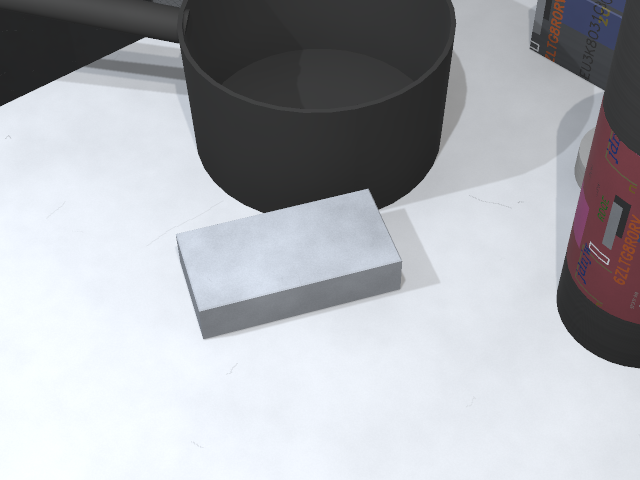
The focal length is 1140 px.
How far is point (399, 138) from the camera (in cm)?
68.1
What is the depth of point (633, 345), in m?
0.628
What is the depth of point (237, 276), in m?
0.652
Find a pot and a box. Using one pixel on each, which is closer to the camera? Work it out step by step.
Pot: pixel (299, 75), depth ≈ 80.0 cm
Box: pixel (288, 262), depth ≈ 65.9 cm
Comparison: 65.9 < 80.0
Closer: box
